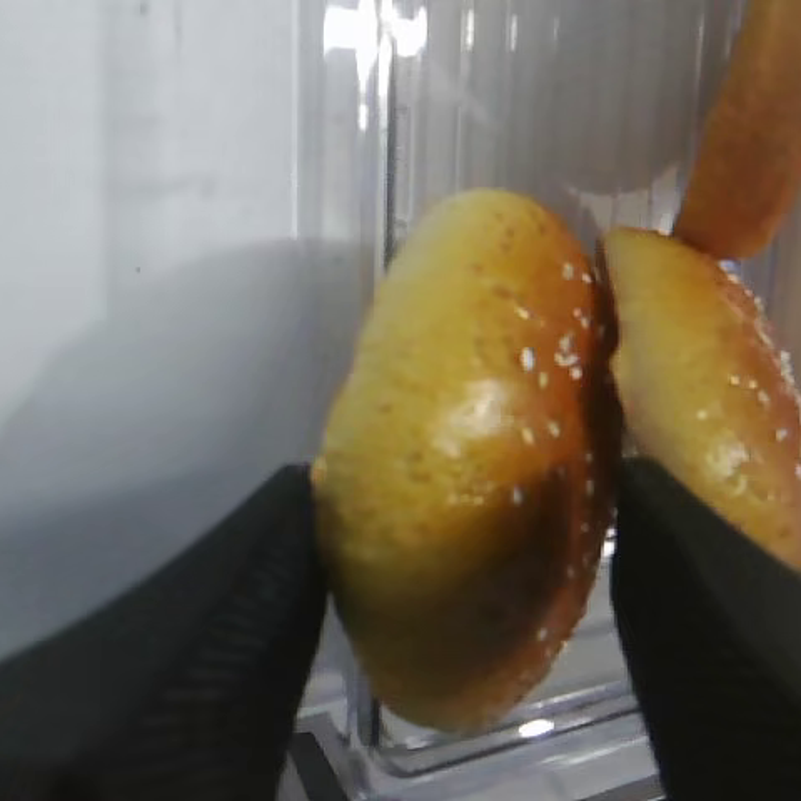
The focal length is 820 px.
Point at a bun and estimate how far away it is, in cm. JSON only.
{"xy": [466, 483], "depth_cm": 10.8}
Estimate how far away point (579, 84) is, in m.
0.192
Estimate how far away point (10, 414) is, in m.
0.152
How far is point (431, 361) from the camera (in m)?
0.109
